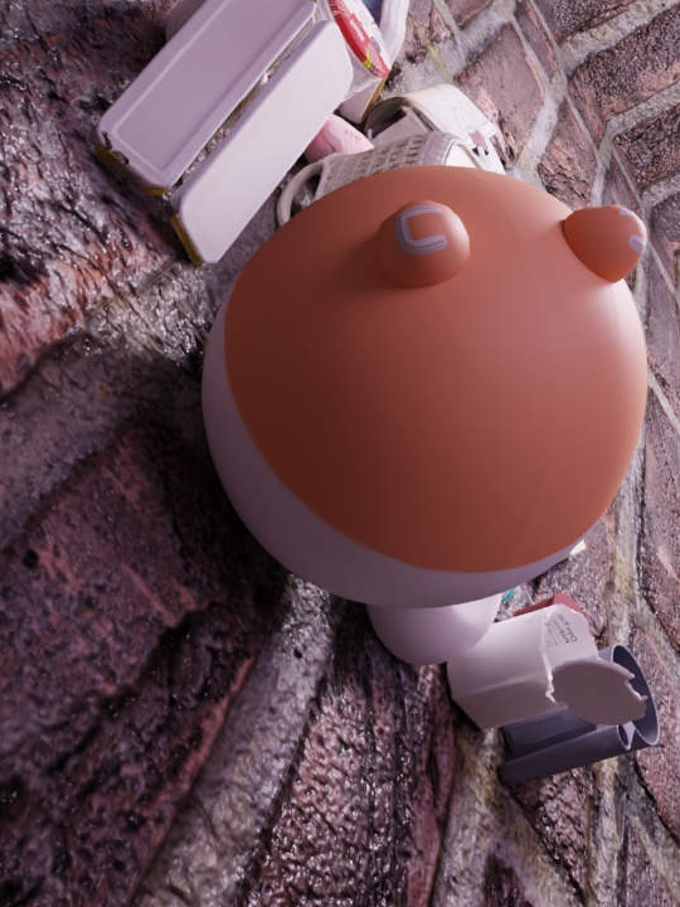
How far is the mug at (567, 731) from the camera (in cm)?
91.2
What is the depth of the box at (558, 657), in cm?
84.4
